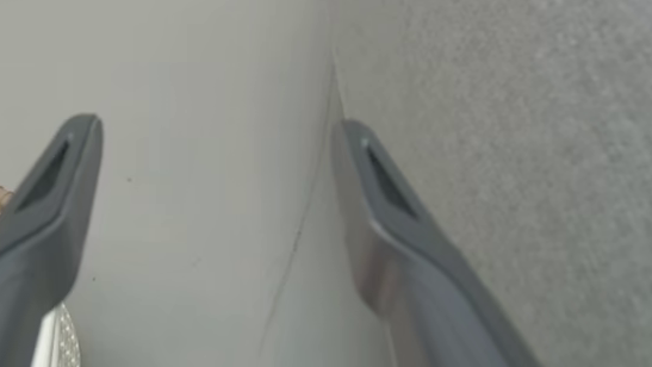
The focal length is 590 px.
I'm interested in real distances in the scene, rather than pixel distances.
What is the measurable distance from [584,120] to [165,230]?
355mm

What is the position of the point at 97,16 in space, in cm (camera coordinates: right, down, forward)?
(-23.1, -16.8, 54.6)

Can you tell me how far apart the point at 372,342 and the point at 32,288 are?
14.38 inches

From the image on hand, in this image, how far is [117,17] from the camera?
1.792ft

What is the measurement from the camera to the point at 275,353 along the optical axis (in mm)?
410

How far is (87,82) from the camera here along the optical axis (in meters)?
0.50

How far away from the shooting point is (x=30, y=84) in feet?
1.63

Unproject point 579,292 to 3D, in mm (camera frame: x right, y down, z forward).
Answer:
(55, 23, 142)

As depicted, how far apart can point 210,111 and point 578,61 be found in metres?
0.39

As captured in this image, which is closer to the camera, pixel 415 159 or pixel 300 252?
pixel 415 159

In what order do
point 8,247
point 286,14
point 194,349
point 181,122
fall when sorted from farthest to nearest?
point 286,14 → point 181,122 → point 194,349 → point 8,247

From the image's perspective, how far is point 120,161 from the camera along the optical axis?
46.8 centimetres

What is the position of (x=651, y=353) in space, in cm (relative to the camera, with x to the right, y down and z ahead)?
(6.1, 3.2, 12.5)

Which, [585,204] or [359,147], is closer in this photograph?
[359,147]

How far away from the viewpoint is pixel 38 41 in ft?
1.71

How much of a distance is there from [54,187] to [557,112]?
0.388 feet

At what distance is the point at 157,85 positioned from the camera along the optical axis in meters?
0.51

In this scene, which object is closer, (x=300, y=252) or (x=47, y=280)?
(x=47, y=280)

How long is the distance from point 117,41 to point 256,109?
16.0 centimetres

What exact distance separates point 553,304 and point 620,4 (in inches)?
2.78

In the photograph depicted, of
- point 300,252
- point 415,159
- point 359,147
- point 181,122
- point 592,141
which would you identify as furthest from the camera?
point 181,122

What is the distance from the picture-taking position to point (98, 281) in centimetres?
41.8

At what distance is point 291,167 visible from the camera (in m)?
0.48
